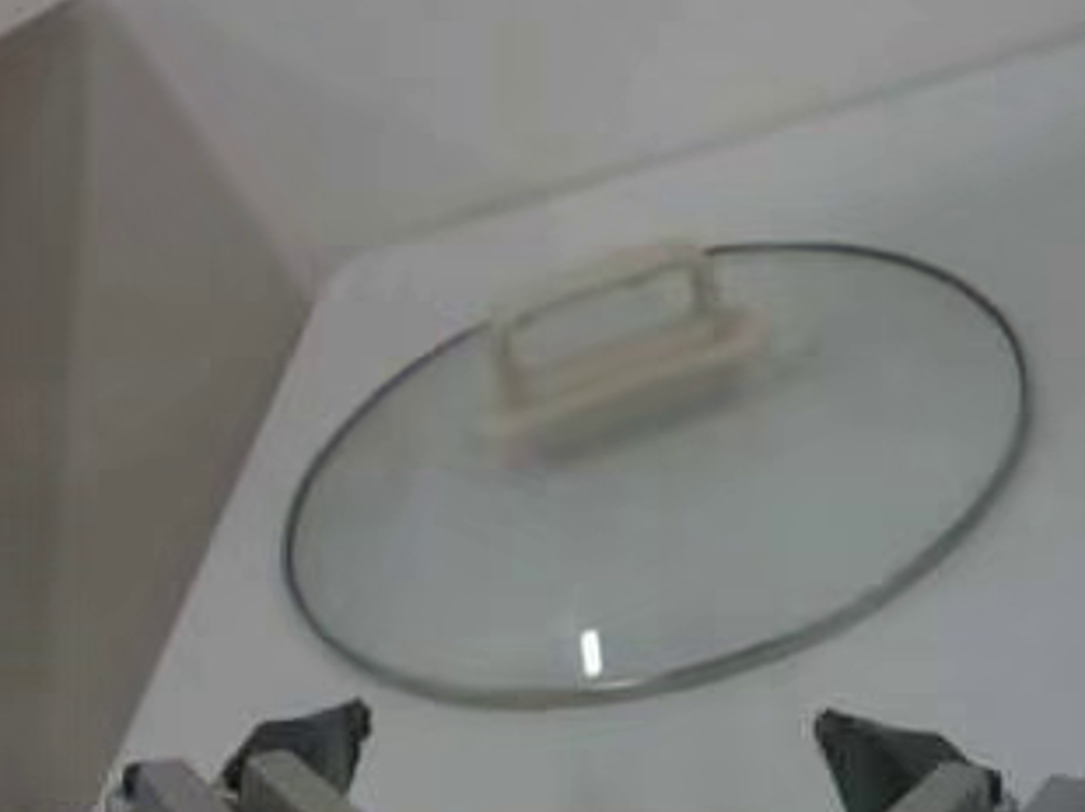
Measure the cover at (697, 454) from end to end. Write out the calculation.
Physical span: about 27.4 cm
Endpoints: (295, 598), (1017, 341)
Apparent span = sqrt((1017 - 295)^2 + (598 - 341)^2) = 766 px
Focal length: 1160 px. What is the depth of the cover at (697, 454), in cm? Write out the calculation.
Distance = focal length * physical span / apparent span = 1160 * 27.4 / 766 = 41.5 cm
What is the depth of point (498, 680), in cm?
34.3
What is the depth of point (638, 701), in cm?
32.2
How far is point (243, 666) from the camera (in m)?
0.389
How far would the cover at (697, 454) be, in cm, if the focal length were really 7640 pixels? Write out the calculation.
Distance = focal length * physical span / apparent span = 7640 * 27.4 / 766 = 273.3 cm
